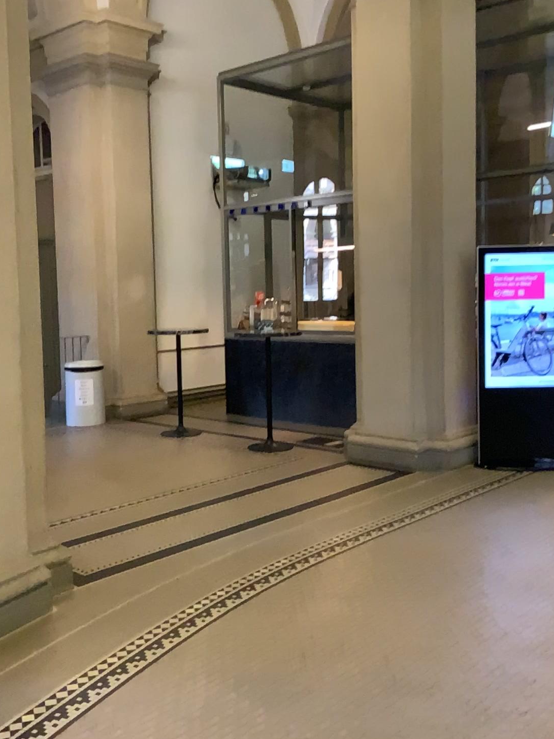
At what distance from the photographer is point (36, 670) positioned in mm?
3269

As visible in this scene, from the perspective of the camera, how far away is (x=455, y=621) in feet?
12.1

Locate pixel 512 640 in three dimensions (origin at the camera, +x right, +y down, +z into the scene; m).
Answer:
(0.99, 1.14, 3.51)

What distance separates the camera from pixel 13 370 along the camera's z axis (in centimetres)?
370

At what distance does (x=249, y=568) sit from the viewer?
14.5ft

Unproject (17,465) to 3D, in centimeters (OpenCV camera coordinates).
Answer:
(-121, 45, 377)

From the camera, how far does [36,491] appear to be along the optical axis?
395cm

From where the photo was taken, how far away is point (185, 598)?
4008 millimetres

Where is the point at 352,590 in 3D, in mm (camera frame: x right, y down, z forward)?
(371, 1092, 4080)

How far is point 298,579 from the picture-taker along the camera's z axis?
425 centimetres

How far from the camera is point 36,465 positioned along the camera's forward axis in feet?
12.8

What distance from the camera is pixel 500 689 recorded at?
3.10 meters
